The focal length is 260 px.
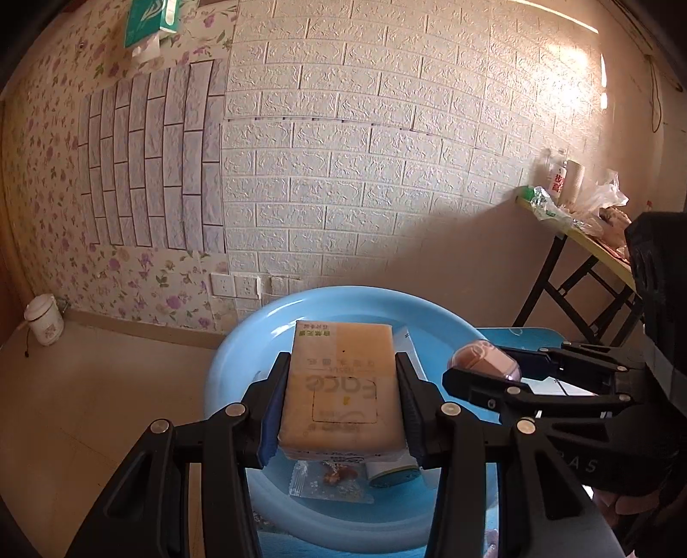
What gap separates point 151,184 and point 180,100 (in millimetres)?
275

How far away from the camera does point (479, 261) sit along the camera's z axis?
2.650 feet

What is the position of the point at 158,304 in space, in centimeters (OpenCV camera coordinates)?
(-73.0, 5.4, 85.9)

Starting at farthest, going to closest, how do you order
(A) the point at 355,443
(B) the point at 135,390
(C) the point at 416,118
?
(B) the point at 135,390
(C) the point at 416,118
(A) the point at 355,443

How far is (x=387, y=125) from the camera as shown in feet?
1.884

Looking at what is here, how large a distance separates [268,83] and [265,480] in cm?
74.8

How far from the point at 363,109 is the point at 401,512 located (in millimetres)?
748

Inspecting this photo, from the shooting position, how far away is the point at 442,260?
2.638 ft

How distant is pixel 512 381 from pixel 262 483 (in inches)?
5.76

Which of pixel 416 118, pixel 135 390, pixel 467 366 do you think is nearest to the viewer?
pixel 467 366

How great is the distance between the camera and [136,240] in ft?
2.305

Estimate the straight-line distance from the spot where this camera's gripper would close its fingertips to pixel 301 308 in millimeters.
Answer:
143

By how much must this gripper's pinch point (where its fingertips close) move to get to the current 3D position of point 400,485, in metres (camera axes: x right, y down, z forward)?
(0.052, 0.140, 0.057)

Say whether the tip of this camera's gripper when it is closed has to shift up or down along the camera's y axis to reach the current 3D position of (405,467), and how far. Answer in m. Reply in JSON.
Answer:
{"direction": "down", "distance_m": 0.100}

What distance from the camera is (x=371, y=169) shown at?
0.642m

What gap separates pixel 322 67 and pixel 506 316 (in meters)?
1.102

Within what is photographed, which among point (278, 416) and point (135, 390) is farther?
point (135, 390)

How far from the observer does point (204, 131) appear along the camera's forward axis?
54.6 cm

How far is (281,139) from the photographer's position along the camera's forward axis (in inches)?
23.01

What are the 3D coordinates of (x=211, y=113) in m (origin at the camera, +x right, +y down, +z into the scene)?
(-0.348, -0.471, 0.519)

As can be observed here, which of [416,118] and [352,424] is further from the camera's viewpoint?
[416,118]

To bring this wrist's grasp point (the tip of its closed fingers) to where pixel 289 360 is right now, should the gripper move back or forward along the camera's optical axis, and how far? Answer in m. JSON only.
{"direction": "back", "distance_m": 0.022}

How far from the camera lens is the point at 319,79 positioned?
497mm

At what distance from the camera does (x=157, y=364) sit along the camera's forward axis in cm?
87.8

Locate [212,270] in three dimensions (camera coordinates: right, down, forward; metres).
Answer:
(-0.428, -0.068, 0.790)

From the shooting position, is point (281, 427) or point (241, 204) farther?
point (241, 204)

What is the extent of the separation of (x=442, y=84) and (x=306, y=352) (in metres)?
0.743
